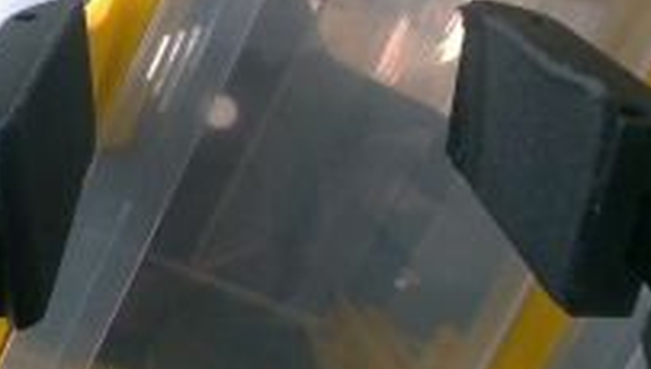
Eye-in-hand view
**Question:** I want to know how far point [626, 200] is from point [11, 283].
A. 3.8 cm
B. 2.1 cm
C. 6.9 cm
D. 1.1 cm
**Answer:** C

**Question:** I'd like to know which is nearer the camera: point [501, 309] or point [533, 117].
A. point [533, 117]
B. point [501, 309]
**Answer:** A

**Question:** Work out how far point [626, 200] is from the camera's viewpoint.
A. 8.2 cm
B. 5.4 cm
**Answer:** A

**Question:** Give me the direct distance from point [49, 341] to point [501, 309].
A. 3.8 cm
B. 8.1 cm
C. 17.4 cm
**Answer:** B

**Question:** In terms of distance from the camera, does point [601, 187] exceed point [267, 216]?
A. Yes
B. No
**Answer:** B

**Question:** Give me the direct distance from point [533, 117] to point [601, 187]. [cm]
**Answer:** 1.4 cm

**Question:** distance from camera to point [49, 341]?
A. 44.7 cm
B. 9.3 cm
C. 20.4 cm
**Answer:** B

